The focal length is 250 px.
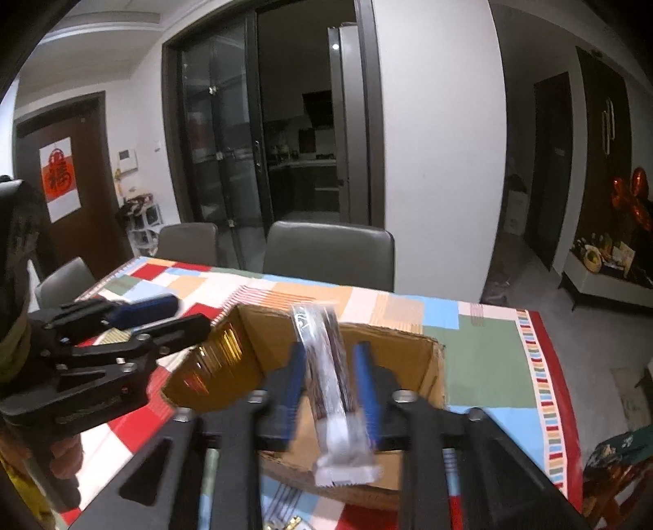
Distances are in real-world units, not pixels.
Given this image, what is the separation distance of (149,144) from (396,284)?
7.134 ft

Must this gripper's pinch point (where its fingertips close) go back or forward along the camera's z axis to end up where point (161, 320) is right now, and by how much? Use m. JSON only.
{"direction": "forward", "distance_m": 0.026}

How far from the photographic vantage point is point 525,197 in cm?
233.6

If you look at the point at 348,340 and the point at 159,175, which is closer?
the point at 348,340

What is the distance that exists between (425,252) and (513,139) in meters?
2.611

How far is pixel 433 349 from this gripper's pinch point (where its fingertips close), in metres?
0.131

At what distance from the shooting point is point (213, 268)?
0.709 m

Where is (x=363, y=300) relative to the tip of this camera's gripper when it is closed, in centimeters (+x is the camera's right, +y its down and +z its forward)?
(6.9, 0.5, 40.0)

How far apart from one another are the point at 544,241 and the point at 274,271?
9.437 ft

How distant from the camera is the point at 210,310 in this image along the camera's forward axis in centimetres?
53.2

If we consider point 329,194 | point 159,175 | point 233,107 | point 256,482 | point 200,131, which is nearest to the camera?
point 256,482

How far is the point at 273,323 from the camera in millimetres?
276

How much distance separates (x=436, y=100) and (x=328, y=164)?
7.644ft

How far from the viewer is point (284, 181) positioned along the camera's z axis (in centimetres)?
325.4

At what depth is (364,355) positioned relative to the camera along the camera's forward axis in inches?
4.21

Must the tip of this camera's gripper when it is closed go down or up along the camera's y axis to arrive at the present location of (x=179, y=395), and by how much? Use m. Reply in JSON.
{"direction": "down", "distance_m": 0.075}

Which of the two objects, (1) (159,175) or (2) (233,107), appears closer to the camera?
(2) (233,107)

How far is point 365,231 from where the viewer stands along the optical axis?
607 millimetres

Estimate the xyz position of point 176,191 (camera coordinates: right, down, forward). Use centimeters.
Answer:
(-118.4, -68.9, 159.2)

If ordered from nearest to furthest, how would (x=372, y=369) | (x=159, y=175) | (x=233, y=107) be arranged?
(x=372, y=369) < (x=233, y=107) < (x=159, y=175)

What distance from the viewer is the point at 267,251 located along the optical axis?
2.325ft

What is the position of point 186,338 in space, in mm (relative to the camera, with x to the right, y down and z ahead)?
(-85, 34, 128)

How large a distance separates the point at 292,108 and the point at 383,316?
11.614 ft

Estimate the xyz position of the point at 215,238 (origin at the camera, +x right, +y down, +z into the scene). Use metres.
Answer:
(-0.369, -0.135, 0.740)

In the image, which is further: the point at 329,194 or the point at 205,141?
the point at 329,194

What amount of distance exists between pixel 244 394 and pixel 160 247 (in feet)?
2.725

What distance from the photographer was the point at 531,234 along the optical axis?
234.6 centimetres
